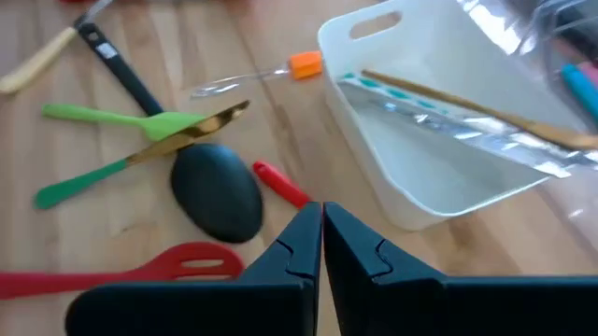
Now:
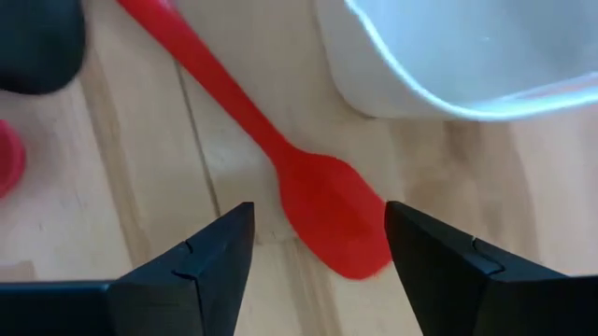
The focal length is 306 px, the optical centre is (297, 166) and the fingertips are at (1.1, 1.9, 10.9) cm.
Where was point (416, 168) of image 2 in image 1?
[442, 255]
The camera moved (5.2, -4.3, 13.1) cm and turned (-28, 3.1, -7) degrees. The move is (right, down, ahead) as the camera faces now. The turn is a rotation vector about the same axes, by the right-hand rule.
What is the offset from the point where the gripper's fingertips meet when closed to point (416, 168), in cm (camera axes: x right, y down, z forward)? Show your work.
Match in image 1: (442, 255)
Lens distortion: small
With the camera's turn undone = (442, 255) rotated by (28, -3.1, 7) degrees = (416, 118)
Parallax in y = 118 - 168 = -50 px
Pixels from centre = 118 - 166 = -48 px
Depth = (focal length * move down - pixels from centre * move ahead) / parallax = (306 * (-4.3) - (-48) * 13.1) / (-50) = (-1315.8 - (-628.8)) / (-50) = -687 / (-50) = 13.7 cm
Right of the camera = (x - centre x) * depth / focal length = (416 - 297) * 13.7 / 306 = 5.3 cm
Down from the camera = (y - centre y) * depth / focal length = (168 - 166) * 13.7 / 306 = 0.1 cm
Offset = (right, down, depth) - fingertips = (5.3, 0.1, 13.7) - (1.1, 1.9, 10.9) = (4.2, -1.8, 2.8) cm
Would closing now pinch that exact spot? no
